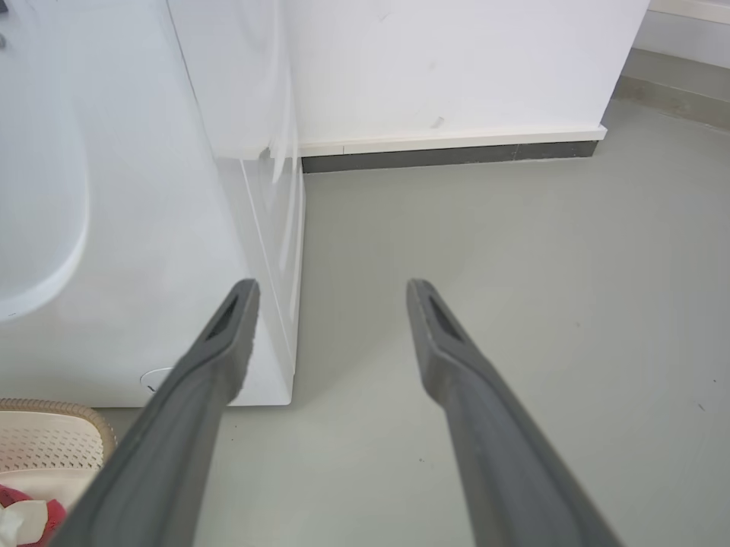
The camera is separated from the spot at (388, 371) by 547 mm.
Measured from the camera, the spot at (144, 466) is 57 mm away.
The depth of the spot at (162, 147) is 202 mm.
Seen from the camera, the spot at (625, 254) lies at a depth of 700 mm.
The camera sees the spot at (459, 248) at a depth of 717 mm.
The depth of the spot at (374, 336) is 587 mm.
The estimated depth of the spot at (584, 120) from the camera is 845 mm.
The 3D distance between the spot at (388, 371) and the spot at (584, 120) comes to 714 mm.
